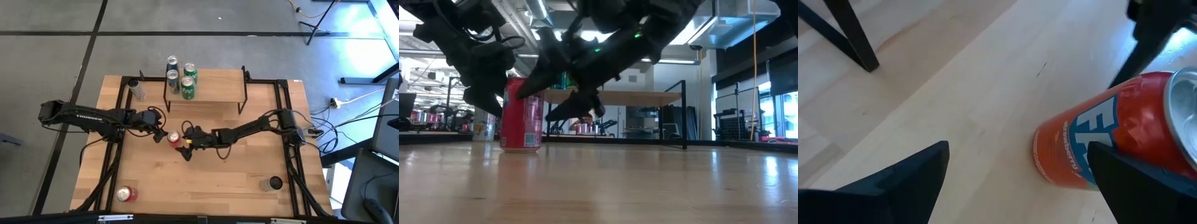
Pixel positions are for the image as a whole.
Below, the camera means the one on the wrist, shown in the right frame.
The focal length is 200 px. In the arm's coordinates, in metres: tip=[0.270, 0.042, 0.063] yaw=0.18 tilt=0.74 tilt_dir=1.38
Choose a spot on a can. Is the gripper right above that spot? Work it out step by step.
Can: at (1109, 143)
Spot straight below the gripper: (985, 161)
Gap right in the image ≈ 0.039 m
Gap up in the image ≈ 0.001 m
Image right, in the arm's axes = (cos(yaw), sin(yaw)) = (cos(0.18), sin(0.18)) = (0.984, 0.179)
Image up, in the arm's axes = (-sin(yaw), cos(yaw)) = (-0.179, 0.984)
Move = gap right · image right + gap up · image up = 0.039 · (0.984, 0.179) + 0.001 · (-0.179, 0.984) = (0.038, 0.008) m
Goal = tip + move = (0.270, 0.042) + (0.038, 0.008) = (0.308, 0.050) m
Length of the move = √(0.038² + 0.008²) = 0.039 m
Lined up (within 0.02 m)? 0.039 ≥ 0.02, so no
